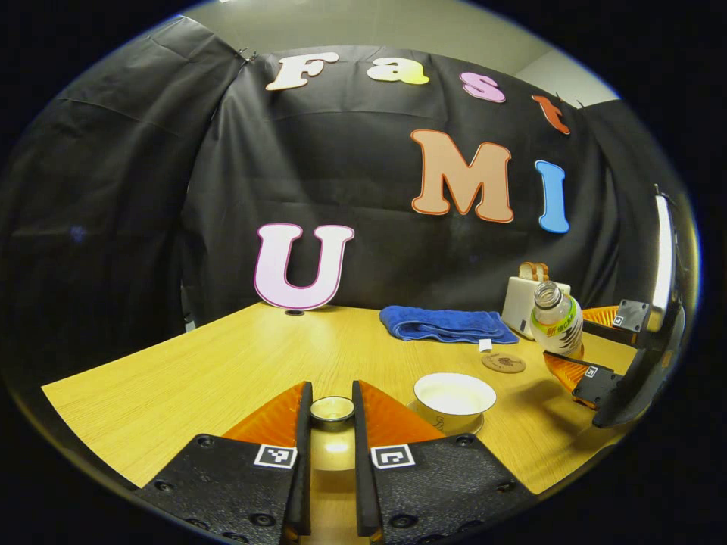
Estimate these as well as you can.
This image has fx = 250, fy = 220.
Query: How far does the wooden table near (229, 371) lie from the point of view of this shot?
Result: ~0.277 meters
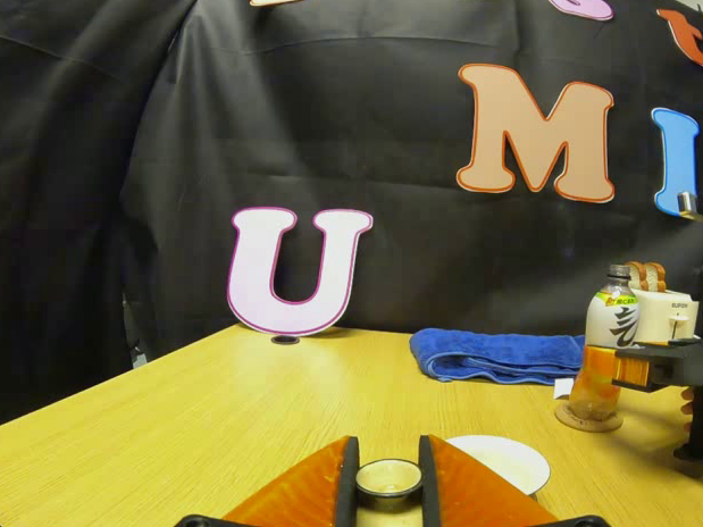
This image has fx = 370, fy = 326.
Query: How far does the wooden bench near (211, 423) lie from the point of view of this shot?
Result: ~0.330 meters
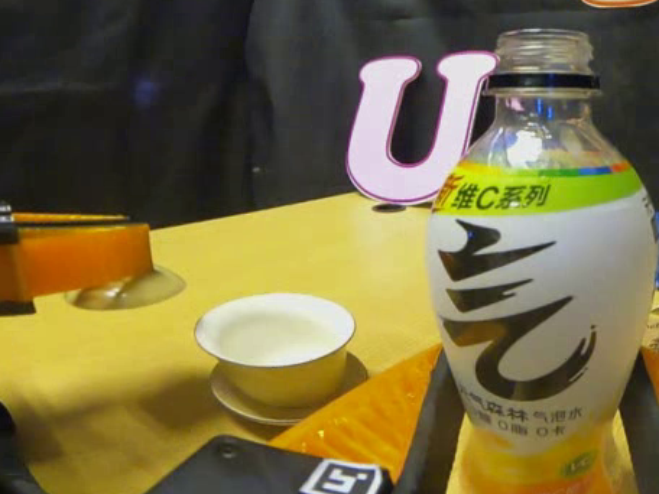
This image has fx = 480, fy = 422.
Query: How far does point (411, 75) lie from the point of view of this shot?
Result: ~0.679 meters
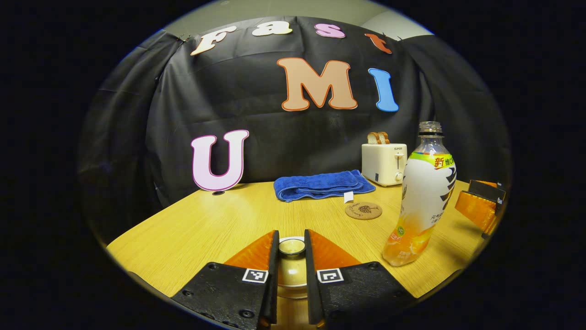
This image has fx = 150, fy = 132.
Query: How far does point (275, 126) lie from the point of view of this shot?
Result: ~0.630 meters
